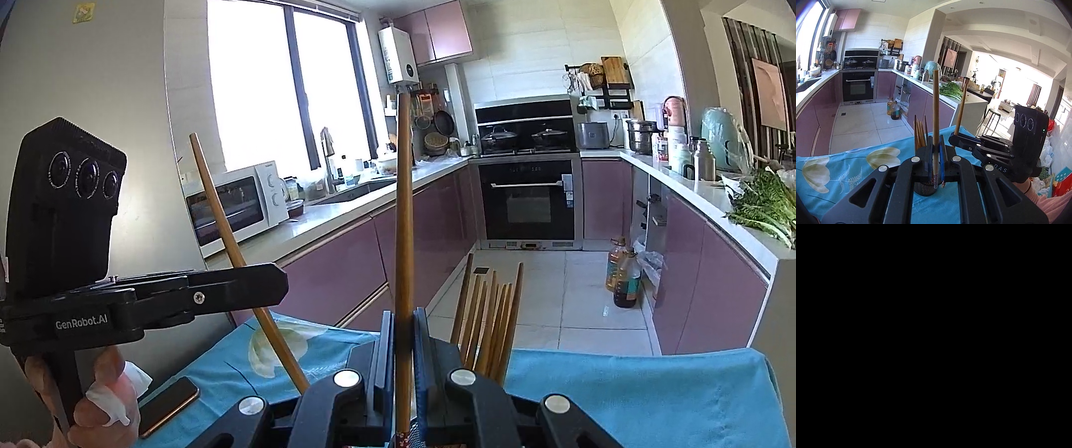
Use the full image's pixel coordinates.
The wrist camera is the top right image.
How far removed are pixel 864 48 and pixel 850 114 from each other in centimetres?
152.2

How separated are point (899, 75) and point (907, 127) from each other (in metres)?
0.915

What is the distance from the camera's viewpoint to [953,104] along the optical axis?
0.863 metres

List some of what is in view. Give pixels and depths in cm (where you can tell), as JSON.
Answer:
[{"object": "wooden chopstick", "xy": [936, 107]}, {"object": "oven", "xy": [858, 87], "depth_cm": 177.9}, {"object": "blue cloth", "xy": [848, 165]}]

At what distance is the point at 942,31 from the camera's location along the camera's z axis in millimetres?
2645

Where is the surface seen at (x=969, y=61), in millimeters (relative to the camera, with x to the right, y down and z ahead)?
(1517, -2177, 4150)

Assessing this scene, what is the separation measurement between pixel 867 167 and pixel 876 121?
1601 millimetres

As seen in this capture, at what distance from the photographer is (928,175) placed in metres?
0.067

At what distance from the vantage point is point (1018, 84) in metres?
4.005

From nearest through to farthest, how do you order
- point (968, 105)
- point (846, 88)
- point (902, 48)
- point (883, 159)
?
point (883, 159), point (968, 105), point (846, 88), point (902, 48)

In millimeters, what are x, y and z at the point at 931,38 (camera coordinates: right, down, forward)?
(-56, -1317, 1589)

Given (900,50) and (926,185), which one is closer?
(926,185)

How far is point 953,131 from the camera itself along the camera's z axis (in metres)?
0.585

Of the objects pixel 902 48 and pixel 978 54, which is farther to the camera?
pixel 978 54

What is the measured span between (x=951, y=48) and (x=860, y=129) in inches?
146.90

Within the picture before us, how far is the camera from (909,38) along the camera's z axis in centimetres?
205.2

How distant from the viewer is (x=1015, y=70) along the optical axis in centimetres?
399.0

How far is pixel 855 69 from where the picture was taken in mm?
1575
